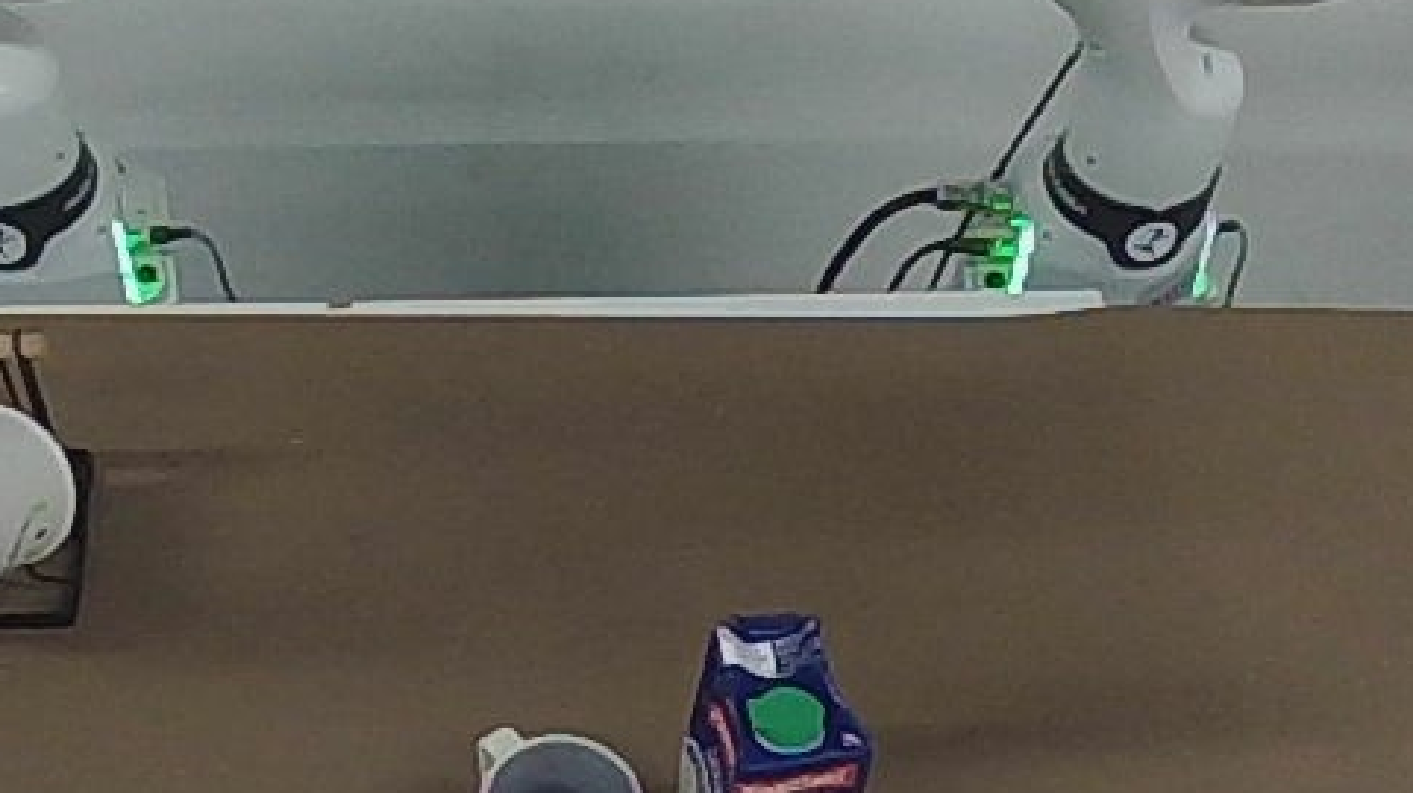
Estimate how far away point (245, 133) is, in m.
1.86
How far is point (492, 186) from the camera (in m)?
1.94
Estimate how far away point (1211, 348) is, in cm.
123.6
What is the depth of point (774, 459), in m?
1.17
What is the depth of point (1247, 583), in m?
1.11
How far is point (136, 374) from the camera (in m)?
1.21
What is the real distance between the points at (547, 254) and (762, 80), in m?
0.31
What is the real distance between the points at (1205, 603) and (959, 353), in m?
0.25
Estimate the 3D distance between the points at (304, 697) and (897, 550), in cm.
38.0
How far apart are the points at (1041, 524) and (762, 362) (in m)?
0.22
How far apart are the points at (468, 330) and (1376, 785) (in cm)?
64.6
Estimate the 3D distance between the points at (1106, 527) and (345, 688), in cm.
48.9
